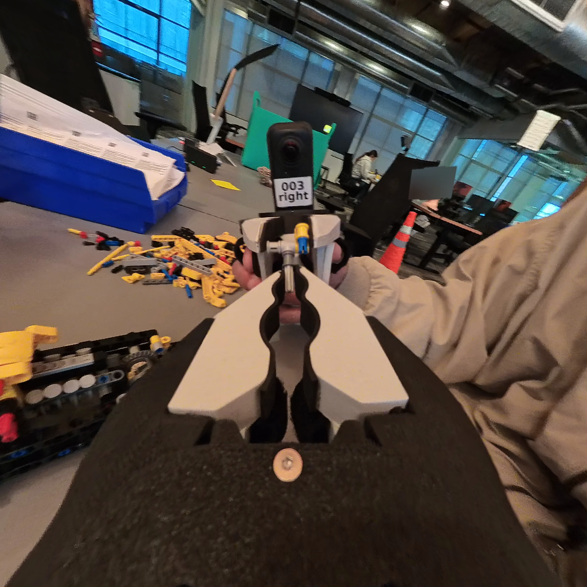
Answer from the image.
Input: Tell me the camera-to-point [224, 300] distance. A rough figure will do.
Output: Maybe 32 cm.
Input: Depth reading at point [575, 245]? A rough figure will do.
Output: Point [575, 245] sits about 28 cm away.
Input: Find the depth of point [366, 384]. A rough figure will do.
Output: The camera is 7 cm from point [366, 384].
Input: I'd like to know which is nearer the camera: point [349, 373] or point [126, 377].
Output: The closer one is point [349, 373].
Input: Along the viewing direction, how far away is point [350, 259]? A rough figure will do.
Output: 33 cm from the camera.
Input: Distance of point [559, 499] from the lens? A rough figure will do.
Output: It's 27 cm away.
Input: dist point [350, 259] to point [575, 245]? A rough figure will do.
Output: Roughly 25 cm.
